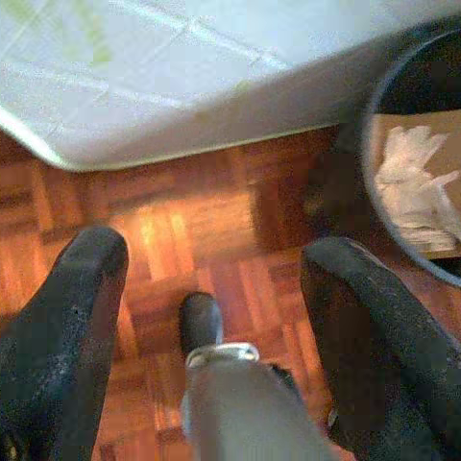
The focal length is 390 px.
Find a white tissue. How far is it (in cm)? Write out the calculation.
Location: (419, 206)
Edge pixels: (391, 131), (455, 236)
Size in pixels = √((455 − 391)² + (236 − 131)²) = 123 px
Real size ≈ 15.8 cm
Depth = focal length × real size / size in pixels = 390 × 15.8 / 123 = 50.1 cm
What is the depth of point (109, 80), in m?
0.34
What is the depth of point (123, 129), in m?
0.46
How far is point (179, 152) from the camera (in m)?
0.62
